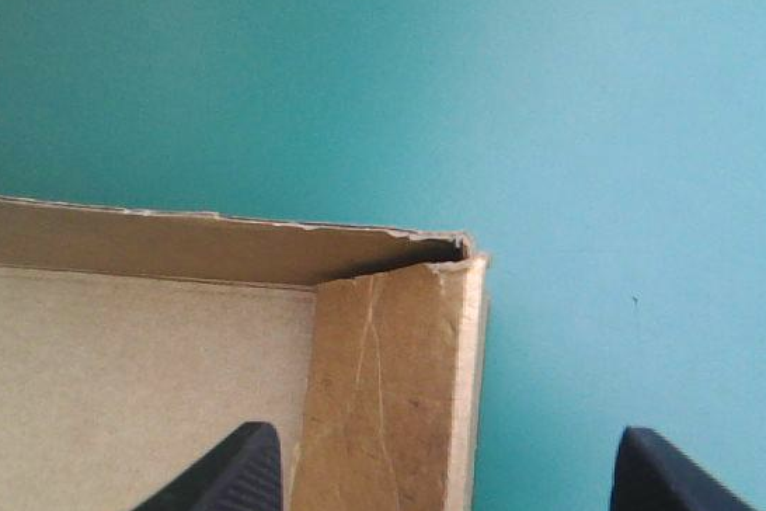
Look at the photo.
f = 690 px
How far is the brown board box at (152, 332) beyond where the jaws currently end, along the gripper axis, in cm? Use a full sentence.
Projected onto the approach axis, the distance from the fingertips to the brown board box at (152, 332) comes to 15.6 cm.
left or right of the jaws: the brown board box at (152, 332)
Use a full sentence.
The lateral correction needed for the brown board box at (152, 332) is to the left.
